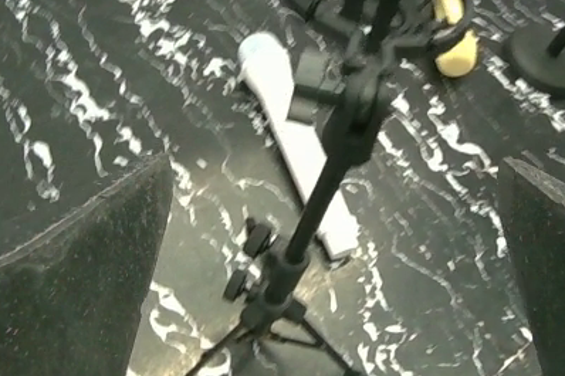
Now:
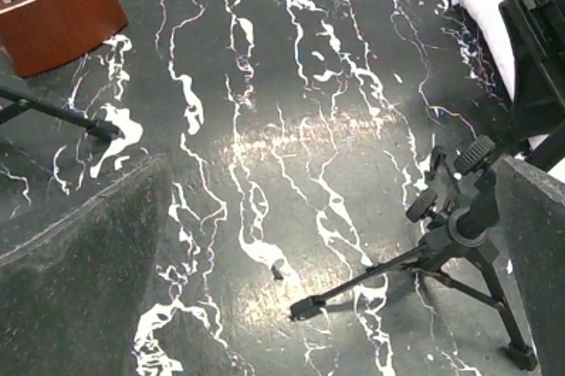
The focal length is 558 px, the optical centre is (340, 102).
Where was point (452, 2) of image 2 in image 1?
[237, 79]
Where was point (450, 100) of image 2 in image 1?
[252, 171]
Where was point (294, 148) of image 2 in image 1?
hidden
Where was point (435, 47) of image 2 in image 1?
[229, 126]
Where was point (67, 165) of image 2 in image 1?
out of view
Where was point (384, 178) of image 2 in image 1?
[206, 261]
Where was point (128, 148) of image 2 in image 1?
out of view
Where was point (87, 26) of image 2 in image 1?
out of view
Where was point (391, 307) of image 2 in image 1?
out of view
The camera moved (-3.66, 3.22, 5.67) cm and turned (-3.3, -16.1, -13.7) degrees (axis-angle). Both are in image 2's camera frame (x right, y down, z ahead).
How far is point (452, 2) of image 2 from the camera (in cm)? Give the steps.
Match in image 1: (237, 79)
Lens distortion: small
With the camera's turn undone = (237, 79) rotated by (3.3, 16.1, 13.7) degrees = (406, 42)
Disparity in x = 406 − 452 = -46 px
Pixels from centre = 406 − 340 = 66 px
Depth = (focal length × move right − pixels from centre × move ahead) ÷ disparity = (558 × (-3.66) − 66 × 5.67) ÷ (-46) = (-2042.28 − 374.22) ÷ (-46) = -2416.5 ÷ (-46) = 52.5 cm
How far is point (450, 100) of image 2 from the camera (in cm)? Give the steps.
Match in image 1: (252, 171)
Lens distortion: small
With the camera's turn undone = (252, 171) rotated by (3.3, 16.1, 13.7) degrees = (399, 134)
Disparity in x = 399 − 450 = -51 px
Pixels from centre = 399 − 340 = 59 px
Depth = (focal length × move right − pixels from centre × move ahead) ÷ disparity = (558 × (-3.66) − 59 × 5.67) ÷ (-51) = (-2042.28 − 334.53) ÷ (-51) = -2376.81 ÷ (-51) = 46.6 cm
